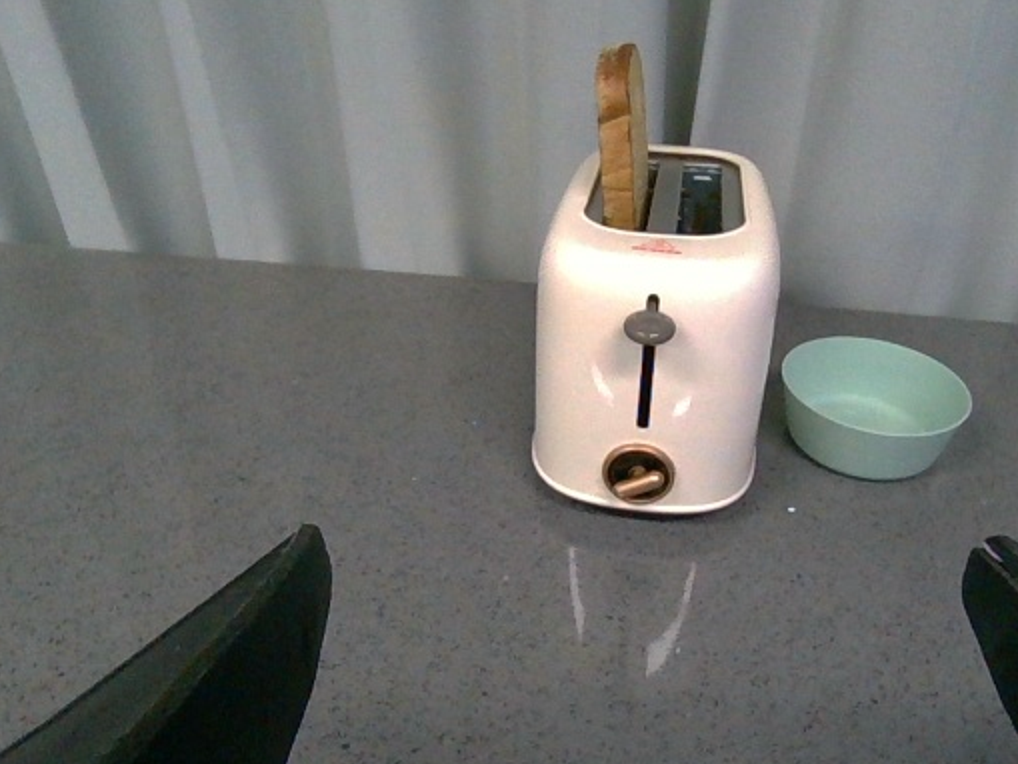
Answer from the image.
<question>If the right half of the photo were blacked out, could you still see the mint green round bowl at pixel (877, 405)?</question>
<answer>no</answer>
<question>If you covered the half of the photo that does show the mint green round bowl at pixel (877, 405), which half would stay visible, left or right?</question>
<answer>left</answer>
